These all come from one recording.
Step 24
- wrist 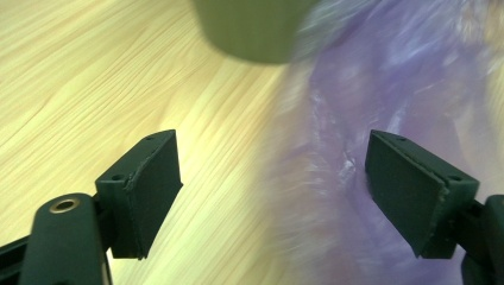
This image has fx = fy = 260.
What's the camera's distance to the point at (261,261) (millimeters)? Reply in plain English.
Roughly 139 millimeters.
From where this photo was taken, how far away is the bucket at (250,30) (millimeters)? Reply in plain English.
About 197 millimeters.
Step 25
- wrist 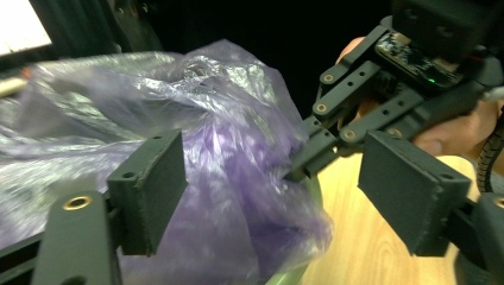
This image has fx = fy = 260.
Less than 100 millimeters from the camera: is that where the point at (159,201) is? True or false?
True.
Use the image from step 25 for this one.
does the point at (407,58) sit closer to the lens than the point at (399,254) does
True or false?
True.
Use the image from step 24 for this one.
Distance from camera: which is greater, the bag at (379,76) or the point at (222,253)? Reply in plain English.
The farther one is the bag at (379,76).
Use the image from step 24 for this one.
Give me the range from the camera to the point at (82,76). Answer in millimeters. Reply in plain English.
About 236 millimeters from the camera.
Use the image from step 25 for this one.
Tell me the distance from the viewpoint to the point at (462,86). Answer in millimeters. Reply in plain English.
Maybe 140 millimeters.
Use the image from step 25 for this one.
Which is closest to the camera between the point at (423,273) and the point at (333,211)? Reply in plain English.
the point at (423,273)
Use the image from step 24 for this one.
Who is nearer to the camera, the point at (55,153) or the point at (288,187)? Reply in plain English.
The closer one is the point at (288,187).
